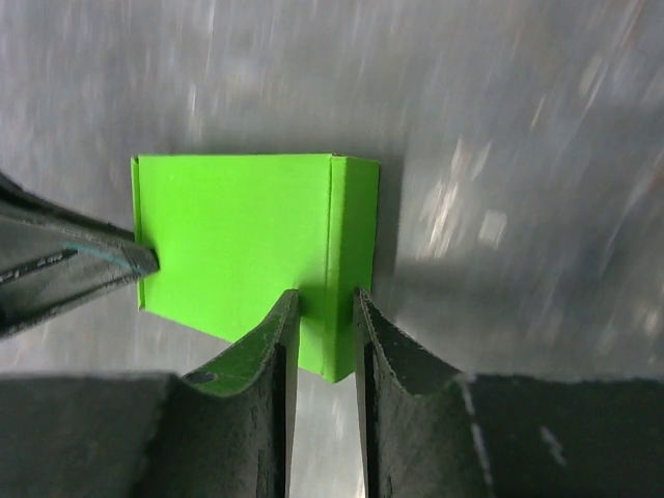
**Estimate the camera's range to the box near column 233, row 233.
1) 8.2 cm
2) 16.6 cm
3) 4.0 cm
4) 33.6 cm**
2) 16.6 cm

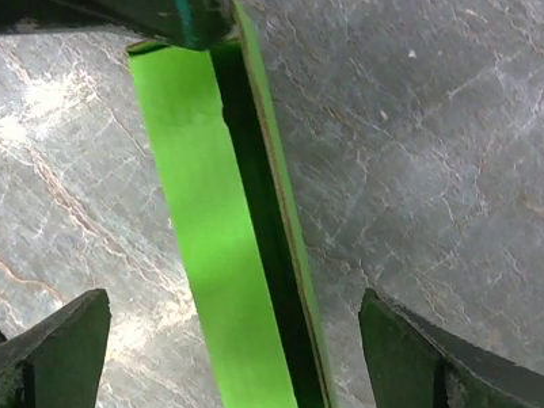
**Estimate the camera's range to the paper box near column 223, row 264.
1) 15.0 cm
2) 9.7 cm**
1) 15.0 cm

